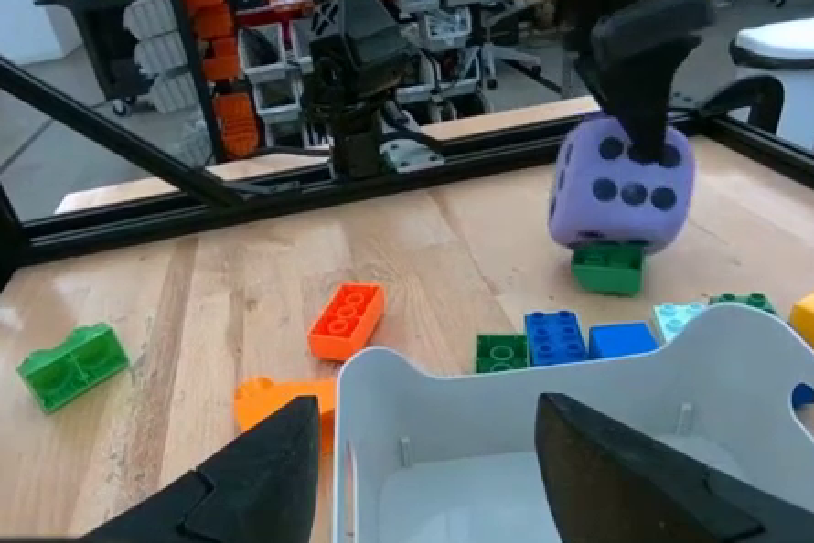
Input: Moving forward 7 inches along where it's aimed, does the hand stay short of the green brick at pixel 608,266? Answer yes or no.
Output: yes
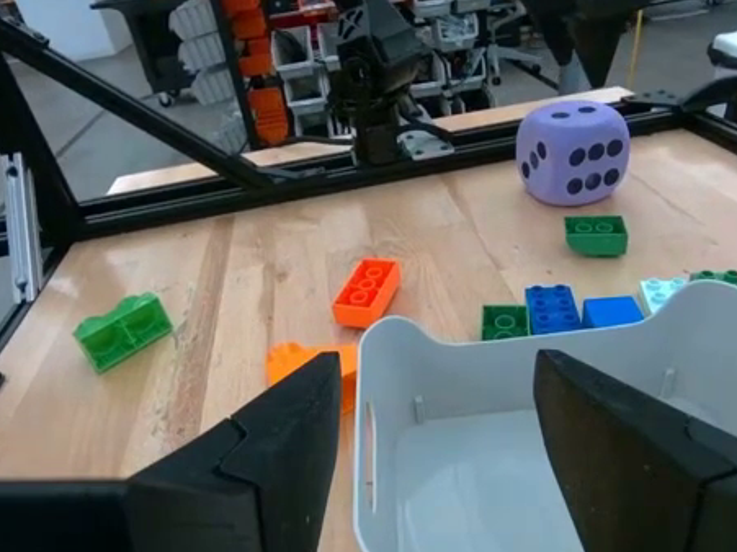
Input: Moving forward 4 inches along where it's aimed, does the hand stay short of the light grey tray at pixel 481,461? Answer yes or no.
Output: yes
